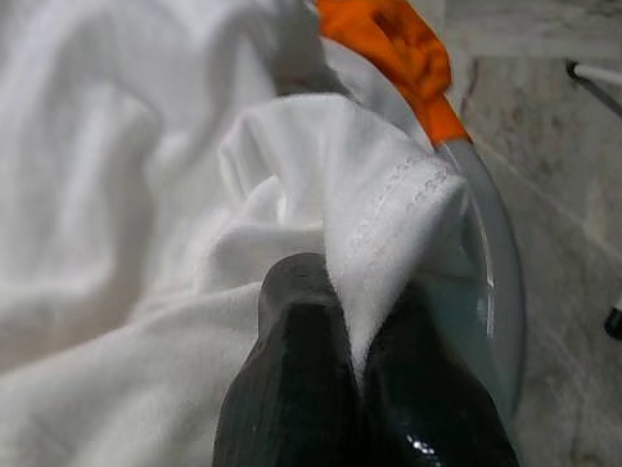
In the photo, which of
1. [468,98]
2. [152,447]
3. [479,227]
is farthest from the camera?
[468,98]

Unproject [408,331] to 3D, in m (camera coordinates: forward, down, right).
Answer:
(0.063, 0.012, 0.012)

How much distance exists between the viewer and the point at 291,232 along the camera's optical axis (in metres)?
0.11

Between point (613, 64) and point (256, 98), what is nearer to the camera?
point (256, 98)

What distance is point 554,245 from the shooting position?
848 mm

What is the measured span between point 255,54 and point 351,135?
4.10 inches

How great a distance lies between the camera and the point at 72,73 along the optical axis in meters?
0.17

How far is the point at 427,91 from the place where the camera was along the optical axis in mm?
245

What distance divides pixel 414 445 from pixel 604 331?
831mm

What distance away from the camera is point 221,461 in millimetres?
59

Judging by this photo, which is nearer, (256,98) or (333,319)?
(333,319)

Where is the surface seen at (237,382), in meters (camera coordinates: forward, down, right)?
(0.065, 0.019, -0.009)

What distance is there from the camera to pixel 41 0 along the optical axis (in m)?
0.19

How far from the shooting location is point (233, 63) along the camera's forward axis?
18.0 centimetres

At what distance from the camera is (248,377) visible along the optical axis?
0.06 meters

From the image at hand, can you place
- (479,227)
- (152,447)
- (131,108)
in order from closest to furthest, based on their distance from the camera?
1. (152,447)
2. (131,108)
3. (479,227)

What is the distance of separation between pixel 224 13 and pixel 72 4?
0.05 meters

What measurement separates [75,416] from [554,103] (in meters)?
1.10

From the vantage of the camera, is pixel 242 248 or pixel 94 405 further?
pixel 242 248

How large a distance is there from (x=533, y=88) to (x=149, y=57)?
3.388ft

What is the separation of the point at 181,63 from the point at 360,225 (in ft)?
0.41

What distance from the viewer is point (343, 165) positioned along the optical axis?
93 millimetres

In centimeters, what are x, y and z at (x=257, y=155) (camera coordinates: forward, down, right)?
(13.7, -2.1, -1.4)
